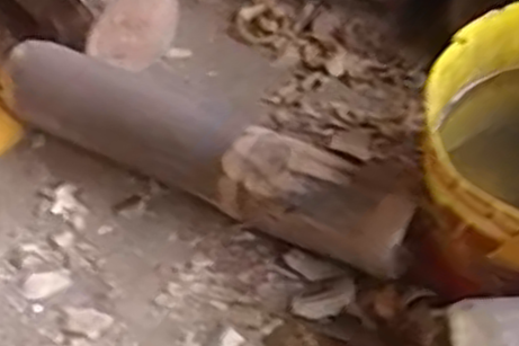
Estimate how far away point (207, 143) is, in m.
0.47
